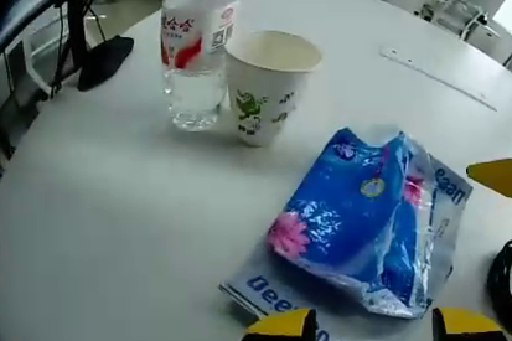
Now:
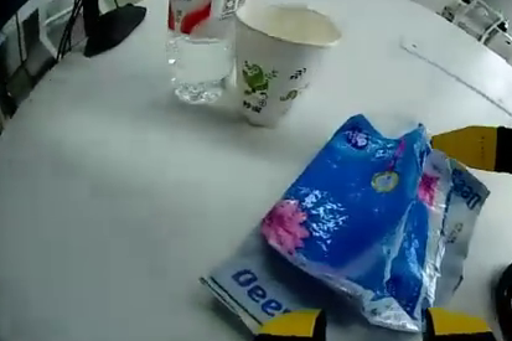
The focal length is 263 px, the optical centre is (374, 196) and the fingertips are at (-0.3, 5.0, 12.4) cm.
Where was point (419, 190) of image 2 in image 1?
[405, 192]
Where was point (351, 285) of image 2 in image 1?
[349, 279]
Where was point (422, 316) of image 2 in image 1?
[418, 306]
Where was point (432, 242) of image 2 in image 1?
[420, 238]
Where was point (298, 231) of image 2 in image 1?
[300, 238]
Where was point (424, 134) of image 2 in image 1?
[406, 141]
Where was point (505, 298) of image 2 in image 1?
[496, 283]
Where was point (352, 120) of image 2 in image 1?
[339, 134]
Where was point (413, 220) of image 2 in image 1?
[401, 219]
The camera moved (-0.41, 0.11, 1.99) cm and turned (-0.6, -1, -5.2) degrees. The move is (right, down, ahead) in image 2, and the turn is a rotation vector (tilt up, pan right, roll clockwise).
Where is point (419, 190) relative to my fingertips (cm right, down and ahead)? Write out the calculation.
Match in image 1: (405, 192)
Lens distortion: small
With the camera's turn undone = (405, 192) rotated by (0.6, 1, 5.2) degrees = (410, 192)
Disparity in x = 410 - 419 = -9 px, too small to triangulate
Depth by eye ~ 20.2 cm
Right of the camera = (x - centre x) * depth / focal length = (419 - 374) * 20.2 / 263 = 3.5 cm
Down from the camera = (y - centre y) * depth / focal length = (190 - 196) * 20.2 / 263 = -0.5 cm
Offset = (right, down, depth) - fingertips = (3.5, -0.5, 20.2) - (-0.3, 5.0, 12.4) = (3.8, -5.5, 7.8) cm
Is that point where the fingertips would close? no
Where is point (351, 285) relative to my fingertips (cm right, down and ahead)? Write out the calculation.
Match in image 1: (349, 279)
Lens distortion: too large to triangulate
Depth by eye ~ 11.3 cm
Right of the camera ~ -1.0 cm
Down from the camera ~ 4.0 cm
Offset = (right, down, depth) - fingertips = (-1.0, 4.0, 11.3) - (-0.3, 5.0, 12.4) = (-0.7, -1.0, -1.1) cm
Is that point where the fingertips would close? maybe
